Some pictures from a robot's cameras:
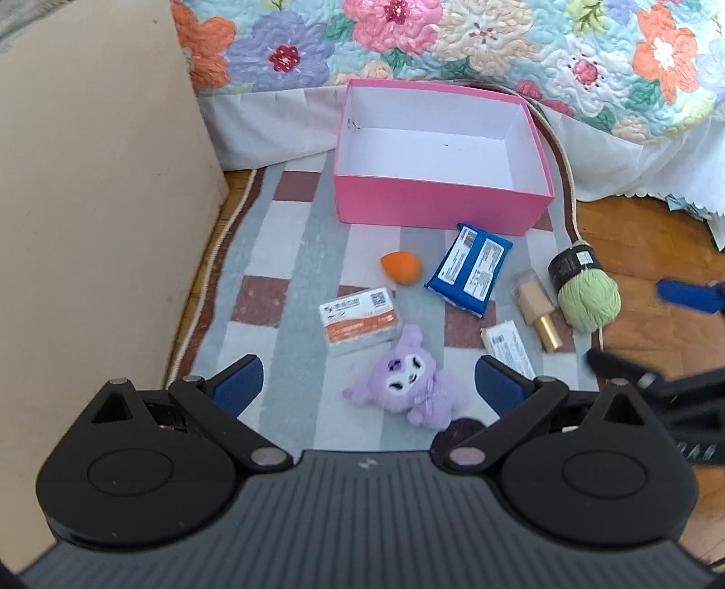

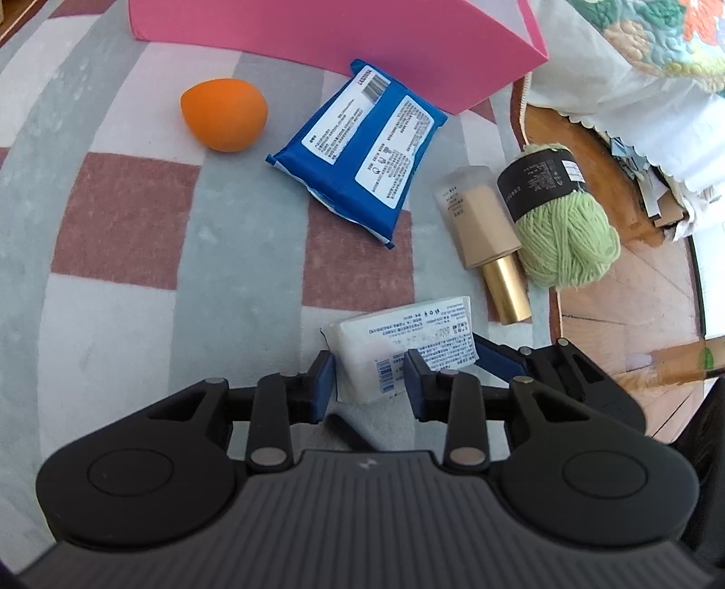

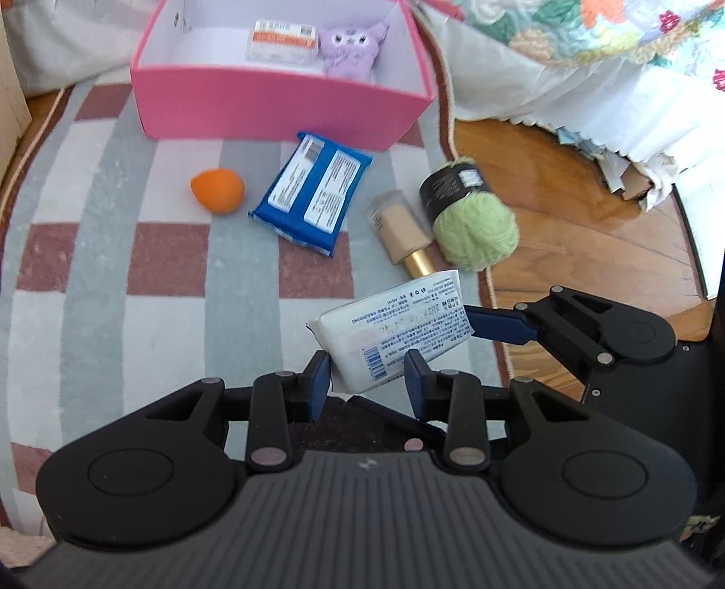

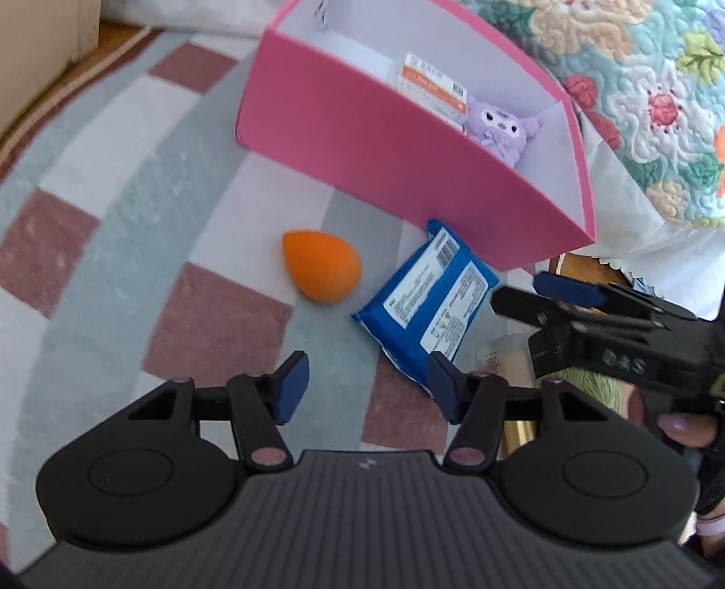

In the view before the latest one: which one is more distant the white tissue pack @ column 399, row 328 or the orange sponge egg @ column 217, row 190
the orange sponge egg
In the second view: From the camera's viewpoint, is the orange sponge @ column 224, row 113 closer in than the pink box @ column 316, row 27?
yes
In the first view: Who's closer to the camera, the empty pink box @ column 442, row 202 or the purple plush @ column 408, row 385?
the purple plush
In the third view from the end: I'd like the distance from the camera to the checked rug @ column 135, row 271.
roughly 13.8 centimetres
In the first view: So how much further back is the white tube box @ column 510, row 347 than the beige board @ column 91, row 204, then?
roughly 11.0 centimetres
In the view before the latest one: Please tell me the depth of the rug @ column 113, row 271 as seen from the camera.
roughly 23.8 centimetres
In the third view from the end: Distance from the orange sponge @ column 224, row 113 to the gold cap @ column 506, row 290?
roughly 20.6 centimetres
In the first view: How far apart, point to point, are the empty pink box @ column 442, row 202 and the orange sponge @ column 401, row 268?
roughly 10.1 centimetres
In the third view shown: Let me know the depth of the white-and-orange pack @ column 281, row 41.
roughly 33.0 centimetres
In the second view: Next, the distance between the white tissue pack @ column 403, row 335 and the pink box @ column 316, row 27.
roughly 19.8 centimetres
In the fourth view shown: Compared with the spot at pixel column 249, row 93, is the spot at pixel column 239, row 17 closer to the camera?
no
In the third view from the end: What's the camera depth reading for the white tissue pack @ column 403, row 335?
roughly 14.5 centimetres
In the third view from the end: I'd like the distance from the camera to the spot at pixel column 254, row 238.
roughly 17.1 centimetres
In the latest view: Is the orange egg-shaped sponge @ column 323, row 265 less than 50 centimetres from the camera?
yes
